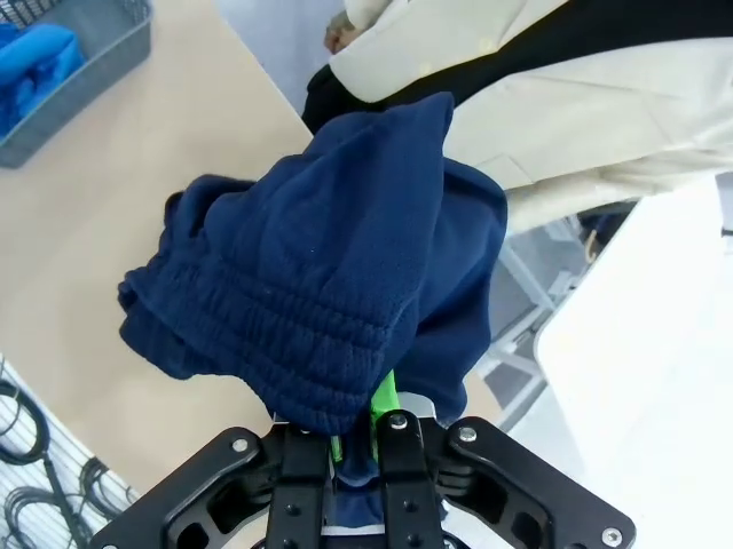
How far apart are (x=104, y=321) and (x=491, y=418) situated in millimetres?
743

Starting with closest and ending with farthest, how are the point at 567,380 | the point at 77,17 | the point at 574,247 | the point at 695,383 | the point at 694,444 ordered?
the point at 77,17, the point at 567,380, the point at 694,444, the point at 695,383, the point at 574,247

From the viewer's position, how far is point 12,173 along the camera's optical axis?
437 millimetres

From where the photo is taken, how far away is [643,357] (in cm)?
106.7

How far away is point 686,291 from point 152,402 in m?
1.568

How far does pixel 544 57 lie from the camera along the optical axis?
0.419 meters

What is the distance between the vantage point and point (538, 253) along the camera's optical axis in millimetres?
1958

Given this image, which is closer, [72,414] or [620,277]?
[72,414]

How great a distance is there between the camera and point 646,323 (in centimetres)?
105.0

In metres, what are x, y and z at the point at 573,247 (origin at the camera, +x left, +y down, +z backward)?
(-1.098, -0.210, -2.020)

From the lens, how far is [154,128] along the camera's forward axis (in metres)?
0.518

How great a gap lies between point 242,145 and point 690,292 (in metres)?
1.474

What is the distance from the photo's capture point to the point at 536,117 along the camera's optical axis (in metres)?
0.498

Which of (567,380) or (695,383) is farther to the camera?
(695,383)

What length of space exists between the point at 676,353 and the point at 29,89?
1808mm

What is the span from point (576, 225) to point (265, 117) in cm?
188.3

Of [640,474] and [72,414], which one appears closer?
[72,414]

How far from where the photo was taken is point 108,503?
669 mm

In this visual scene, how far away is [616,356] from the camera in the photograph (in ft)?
3.280

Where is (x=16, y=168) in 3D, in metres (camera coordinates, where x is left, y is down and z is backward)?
(0.503, -0.171, -0.432)

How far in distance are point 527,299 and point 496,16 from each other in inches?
69.90

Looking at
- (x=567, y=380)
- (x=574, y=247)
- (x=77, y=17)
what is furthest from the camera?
(x=574, y=247)

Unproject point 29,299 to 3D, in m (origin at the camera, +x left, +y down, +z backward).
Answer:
(0.495, 0.017, -0.473)
